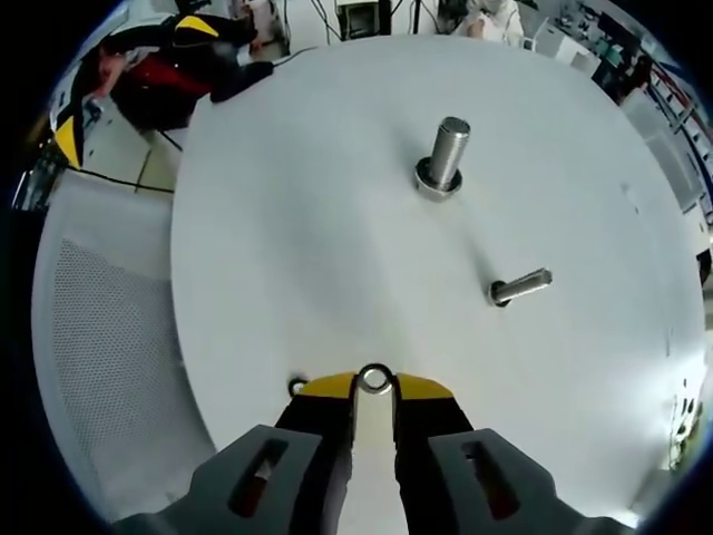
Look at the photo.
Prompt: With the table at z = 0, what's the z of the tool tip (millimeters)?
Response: 16

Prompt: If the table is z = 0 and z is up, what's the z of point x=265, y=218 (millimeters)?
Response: 0

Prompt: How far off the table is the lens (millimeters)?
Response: 153

